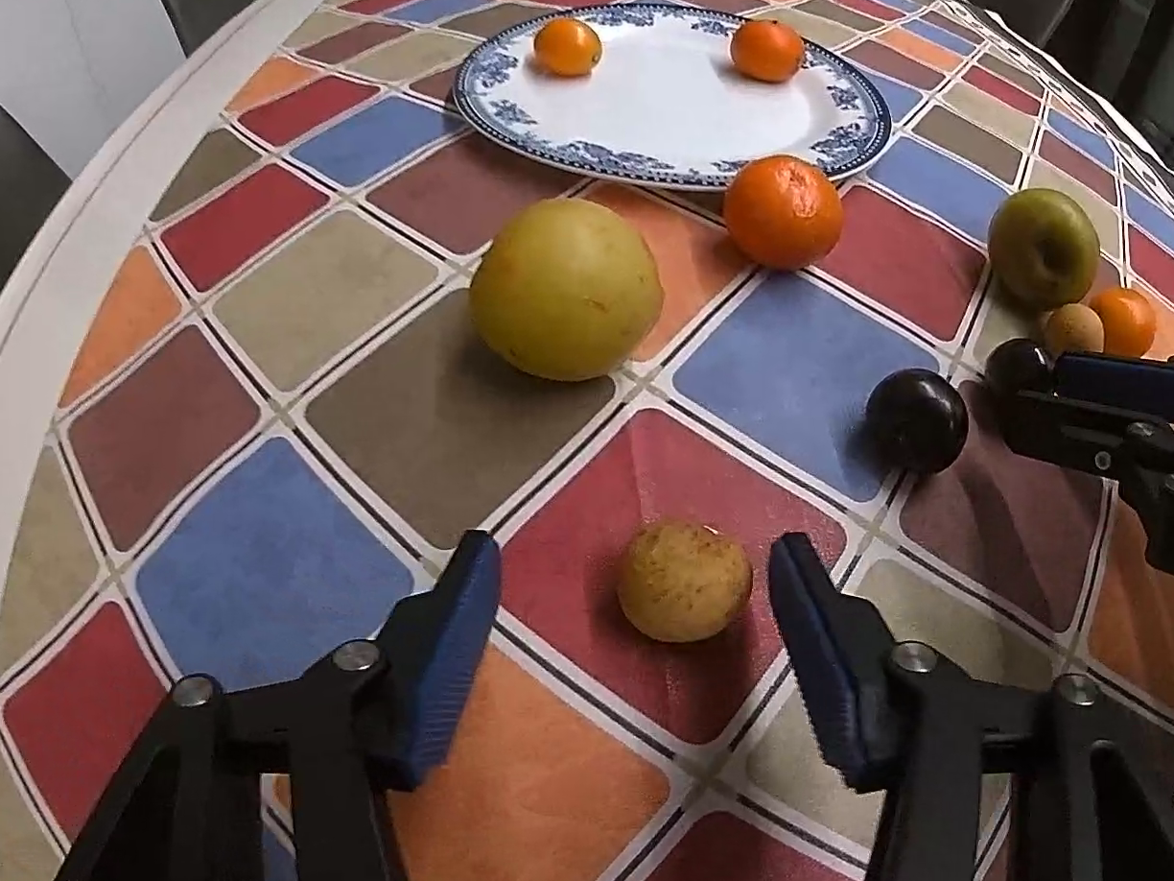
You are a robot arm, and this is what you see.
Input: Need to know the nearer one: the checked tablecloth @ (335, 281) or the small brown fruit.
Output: The small brown fruit.
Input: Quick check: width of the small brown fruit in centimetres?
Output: 3 cm.
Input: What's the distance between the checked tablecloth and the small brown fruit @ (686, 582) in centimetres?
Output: 16 cm.
